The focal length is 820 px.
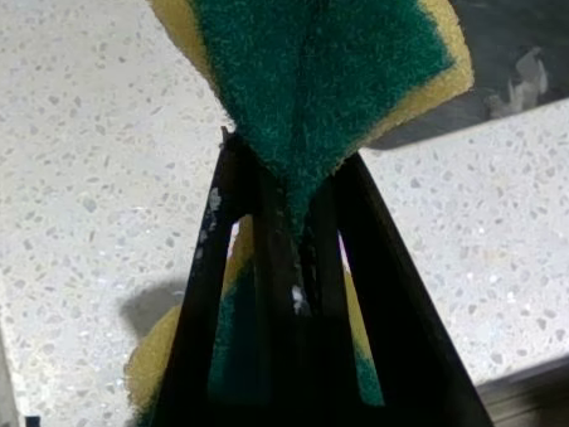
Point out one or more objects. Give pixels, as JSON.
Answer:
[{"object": "yellow-and-green sponge", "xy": [310, 25]}]

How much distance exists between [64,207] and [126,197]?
0.073ft

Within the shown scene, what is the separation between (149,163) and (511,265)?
133 mm

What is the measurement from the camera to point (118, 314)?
0.275 meters

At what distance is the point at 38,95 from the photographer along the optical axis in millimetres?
305

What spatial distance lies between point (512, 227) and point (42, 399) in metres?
0.172

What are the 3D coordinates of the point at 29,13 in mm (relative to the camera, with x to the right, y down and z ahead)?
(-103, -81, 320)

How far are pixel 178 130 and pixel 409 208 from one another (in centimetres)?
9.0

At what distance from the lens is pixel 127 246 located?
28.4 centimetres

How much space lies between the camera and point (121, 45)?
0.318 m

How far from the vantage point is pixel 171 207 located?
29.3 cm

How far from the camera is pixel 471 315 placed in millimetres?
282

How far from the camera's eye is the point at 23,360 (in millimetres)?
265

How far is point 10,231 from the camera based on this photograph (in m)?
0.282

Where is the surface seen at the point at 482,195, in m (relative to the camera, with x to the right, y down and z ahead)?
(0.070, -0.007, 0.302)
